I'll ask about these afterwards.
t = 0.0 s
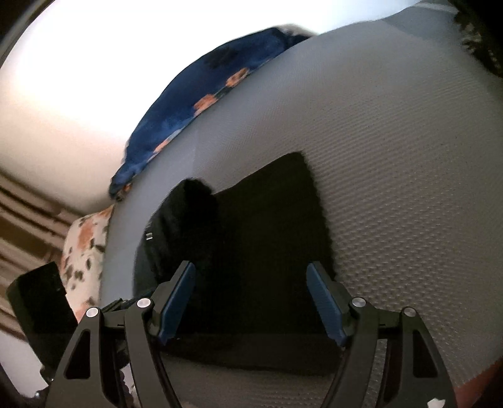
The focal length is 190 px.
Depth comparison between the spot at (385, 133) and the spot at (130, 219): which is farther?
spot at (130, 219)

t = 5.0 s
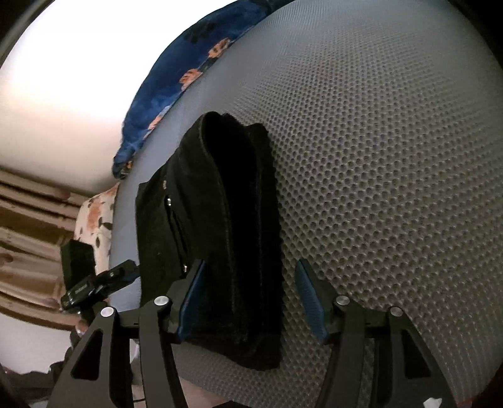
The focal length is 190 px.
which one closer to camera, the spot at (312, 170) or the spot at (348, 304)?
spot at (348, 304)

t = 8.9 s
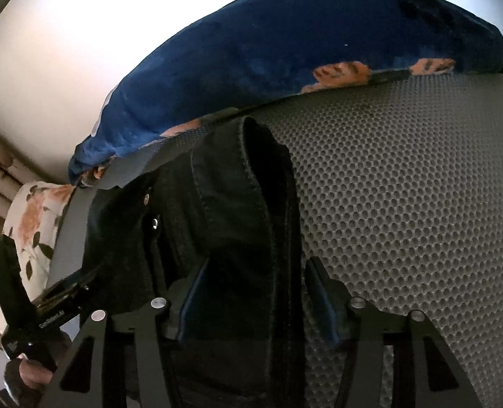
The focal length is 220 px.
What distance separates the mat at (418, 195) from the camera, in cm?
10.1

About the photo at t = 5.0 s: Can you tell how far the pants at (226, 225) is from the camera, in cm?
10.6

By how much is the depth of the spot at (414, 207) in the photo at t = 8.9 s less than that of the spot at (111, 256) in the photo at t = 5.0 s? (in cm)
53.8

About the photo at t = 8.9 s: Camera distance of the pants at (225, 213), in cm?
10.6

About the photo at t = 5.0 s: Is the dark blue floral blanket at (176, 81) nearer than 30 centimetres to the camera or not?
no

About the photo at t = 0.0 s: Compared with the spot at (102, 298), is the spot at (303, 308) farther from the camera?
no

